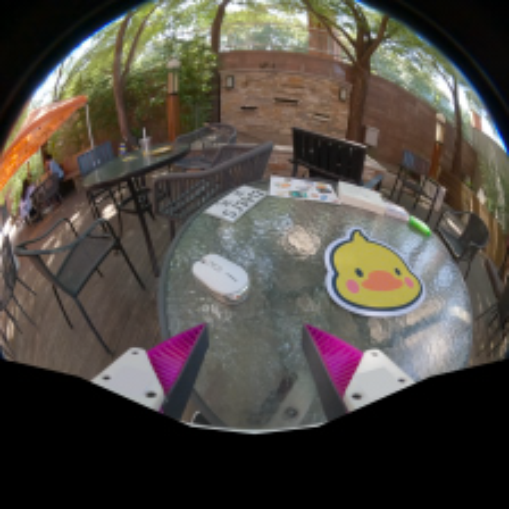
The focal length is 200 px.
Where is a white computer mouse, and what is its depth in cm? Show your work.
Location: (221, 276)
Endpoints: (211, 289), (232, 261)
Size in the image = √((232 − 211)² + (289 − 261)²) = 35 px
True size ≈ 5.4 cm
Depth = focal length × true size ÷ size in the image = 200 × 5.4 ÷ 35 = 30.9 cm
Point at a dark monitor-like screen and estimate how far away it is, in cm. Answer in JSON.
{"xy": [330, 155], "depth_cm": 95.4}
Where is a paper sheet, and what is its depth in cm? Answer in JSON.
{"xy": [237, 205], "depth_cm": 47.9}
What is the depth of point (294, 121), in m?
3.241
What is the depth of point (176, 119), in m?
2.584
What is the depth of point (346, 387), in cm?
7.0
